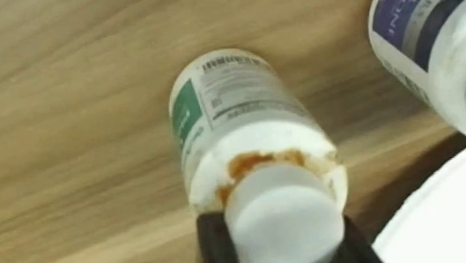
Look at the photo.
[INFO] depth at the white bottle at pixel (264, 171): 15.7 centimetres
[INFO] the white bottle at pixel (264, 171) width (real): 3.9 centimetres
